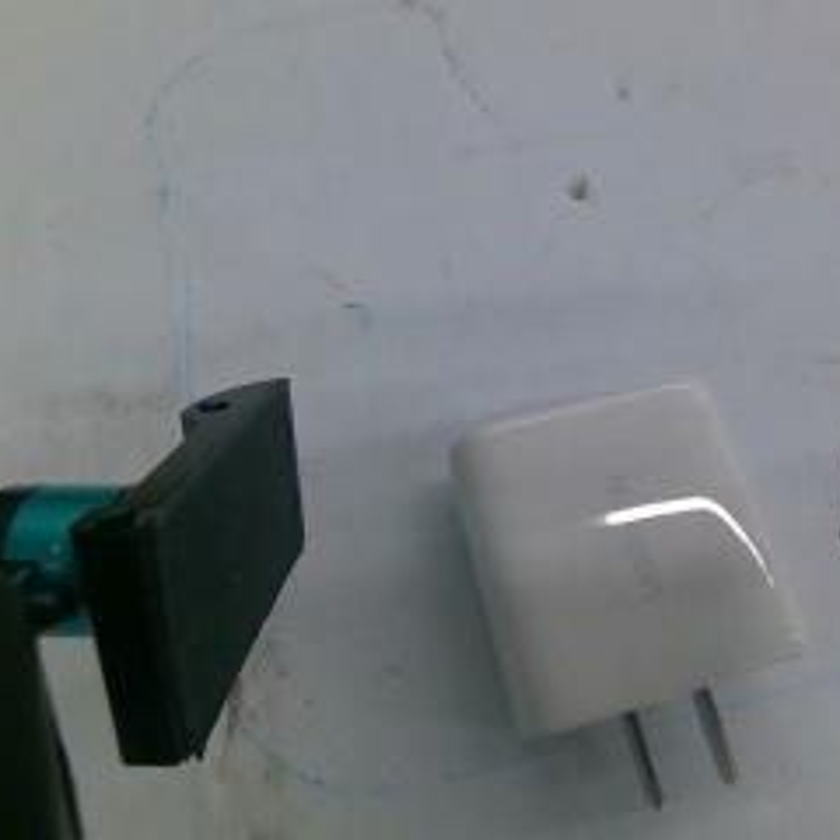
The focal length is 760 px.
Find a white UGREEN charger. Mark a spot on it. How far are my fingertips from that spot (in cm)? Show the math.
Where the fingertips would meet: at (572, 470), depth: about 11.4 cm
White UGREEN charger: at (635, 600), depth: about 11.7 cm
Forward = object depth - fingertip depth = 11.7 - 11.4 = 0.3 cm
Right of the fingertips: about 1.0 cm
Down from the fingertips: about 2.0 cm
Total distance = sqrt(forward^2 + right^2 + down^2) = sqrt(0.3^2 + 1.0^2 + 2.0^2) = 2.3 cm
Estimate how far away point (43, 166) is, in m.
0.167
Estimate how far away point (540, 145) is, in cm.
17.9
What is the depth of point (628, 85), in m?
0.187
